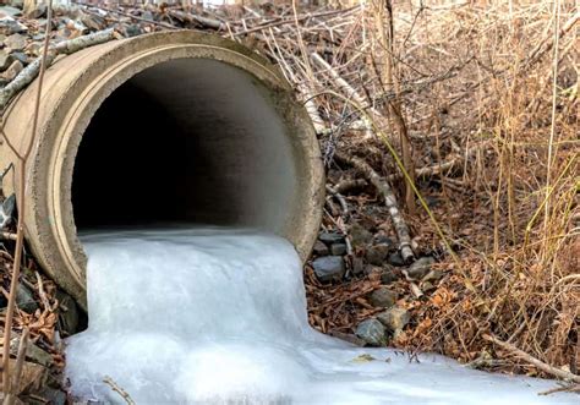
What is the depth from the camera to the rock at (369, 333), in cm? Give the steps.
Opposite edges: (354, 332), (387, 332)
Physical size across the view: about 16.4 cm
Size in the image = 387 - 354 = 33 px
Focal length: about 770 px
Distance from the camera = focal length * physical size / size in the image = 770 * 16.4 / 33 = 382.7 cm
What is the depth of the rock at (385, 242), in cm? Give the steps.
Opposite edges: (374, 237), (395, 244)
Physical size across the view: about 13.0 cm
Size in the image = sqrt((395 - 374)^2 + (244 - 237)^2) = 22 px
Distance from the camera = focal length * physical size / size in the image = 770 * 13.0 / 22 = 455.0 cm
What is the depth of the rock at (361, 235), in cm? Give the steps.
Opposite edges: (349, 235), (372, 235)
Physical size across the view: about 13.6 cm
Size in the image = 372 - 349 = 23 px
Distance from the camera = focal length * physical size / size in the image = 770 * 13.6 / 23 = 455.3 cm
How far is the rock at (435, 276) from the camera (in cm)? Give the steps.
Opposite edges: (425, 276), (444, 274)
Physical size across the view: about 10.6 cm
Size in the image = sqrt((444 - 425)^2 + (276 - 274)^2) = 19 px
Distance from the camera = focal length * physical size / size in the image = 770 * 10.6 / 19 = 429.6 cm
